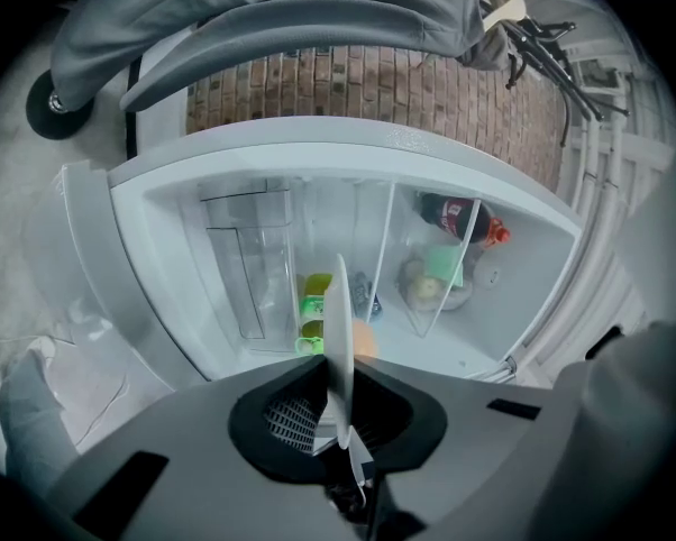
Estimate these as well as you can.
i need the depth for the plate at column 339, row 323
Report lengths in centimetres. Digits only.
9.8

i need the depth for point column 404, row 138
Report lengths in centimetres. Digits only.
11.0

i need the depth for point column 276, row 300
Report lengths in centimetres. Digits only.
31.6

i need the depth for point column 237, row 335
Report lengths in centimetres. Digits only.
34.8

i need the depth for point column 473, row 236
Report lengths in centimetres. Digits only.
32.8

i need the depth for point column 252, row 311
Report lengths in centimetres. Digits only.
32.3

